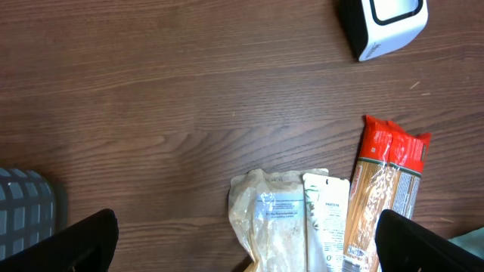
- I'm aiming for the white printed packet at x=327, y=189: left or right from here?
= right
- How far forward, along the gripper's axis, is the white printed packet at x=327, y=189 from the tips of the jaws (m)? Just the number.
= 0.201
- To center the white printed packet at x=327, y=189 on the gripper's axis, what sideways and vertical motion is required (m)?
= 0.116 to the right and 0.141 down
